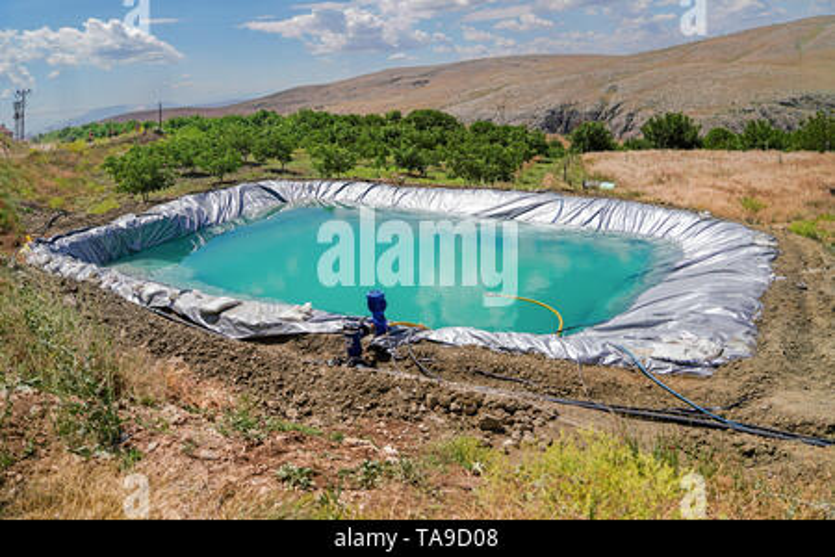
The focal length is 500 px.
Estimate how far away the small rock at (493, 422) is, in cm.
484.8
